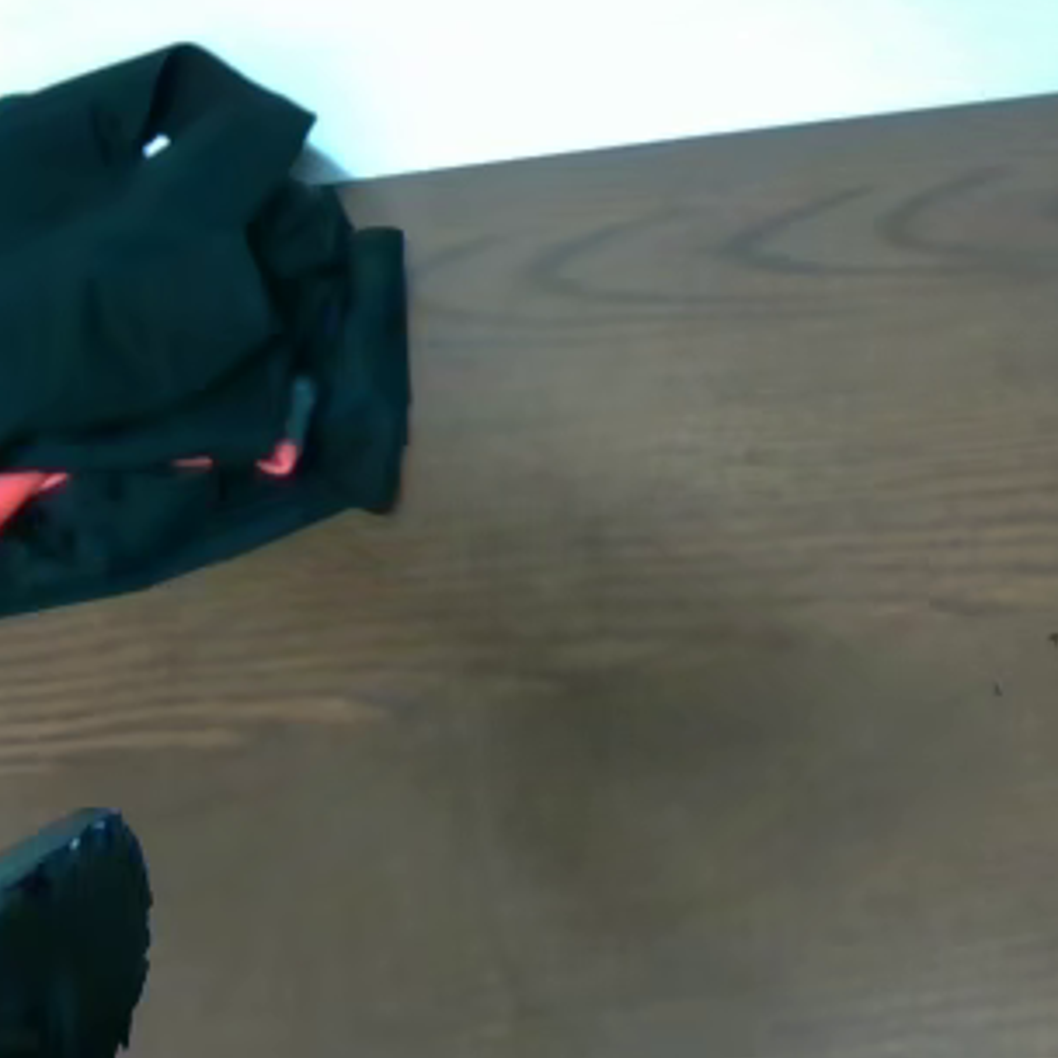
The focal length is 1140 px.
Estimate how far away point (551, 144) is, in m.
0.688
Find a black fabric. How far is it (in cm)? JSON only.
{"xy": [74, 301], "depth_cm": 43.7}
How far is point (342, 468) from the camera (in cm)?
52.6
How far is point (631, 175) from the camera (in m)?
0.680
